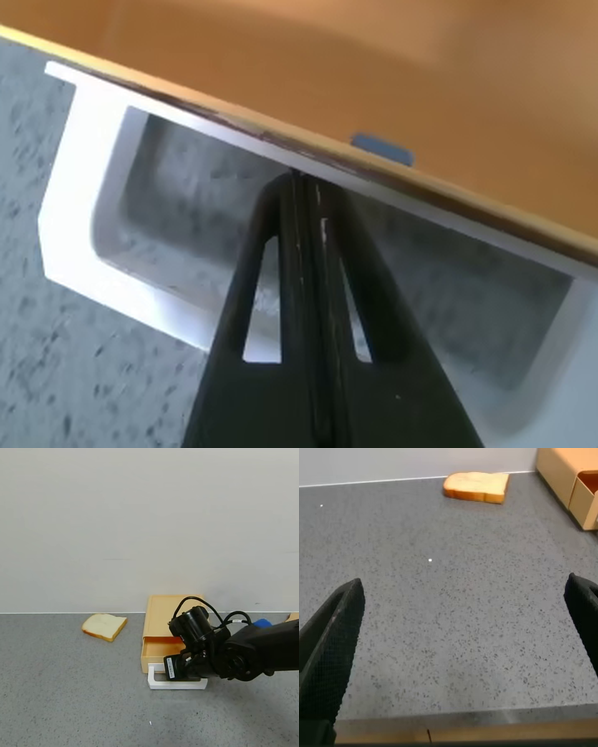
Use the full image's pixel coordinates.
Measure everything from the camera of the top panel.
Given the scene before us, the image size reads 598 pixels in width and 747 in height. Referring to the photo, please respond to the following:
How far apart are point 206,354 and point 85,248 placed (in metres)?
0.058

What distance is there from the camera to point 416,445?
6.9 cm

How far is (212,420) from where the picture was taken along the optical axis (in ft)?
0.233

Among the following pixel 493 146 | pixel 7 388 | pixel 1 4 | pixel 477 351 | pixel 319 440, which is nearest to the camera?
pixel 319 440

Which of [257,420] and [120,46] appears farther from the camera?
[120,46]

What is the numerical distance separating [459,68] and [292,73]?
0.139ft

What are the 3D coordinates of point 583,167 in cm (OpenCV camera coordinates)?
(6.9, -1.4, 13.6)

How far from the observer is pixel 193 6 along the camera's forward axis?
14.7 cm

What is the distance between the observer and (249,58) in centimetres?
14.3

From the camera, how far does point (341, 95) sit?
0.141 meters

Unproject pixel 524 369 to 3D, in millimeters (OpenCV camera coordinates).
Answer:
(67, 43, 165)

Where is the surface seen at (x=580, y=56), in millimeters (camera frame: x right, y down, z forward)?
(68, -40, 134)

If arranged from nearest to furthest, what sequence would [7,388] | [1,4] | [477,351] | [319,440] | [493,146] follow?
[319,440], [1,4], [493,146], [477,351], [7,388]

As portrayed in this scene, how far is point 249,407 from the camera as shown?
73mm

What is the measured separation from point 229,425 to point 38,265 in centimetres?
14.2

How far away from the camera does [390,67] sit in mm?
140

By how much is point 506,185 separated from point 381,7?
55mm

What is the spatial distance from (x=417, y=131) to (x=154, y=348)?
11.1 centimetres

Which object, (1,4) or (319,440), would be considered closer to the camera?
(319,440)

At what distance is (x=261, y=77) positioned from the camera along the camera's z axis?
0.469ft

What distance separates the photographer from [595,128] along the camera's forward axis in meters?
0.136

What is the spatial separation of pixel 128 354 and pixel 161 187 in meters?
0.059

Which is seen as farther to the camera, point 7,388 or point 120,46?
point 7,388
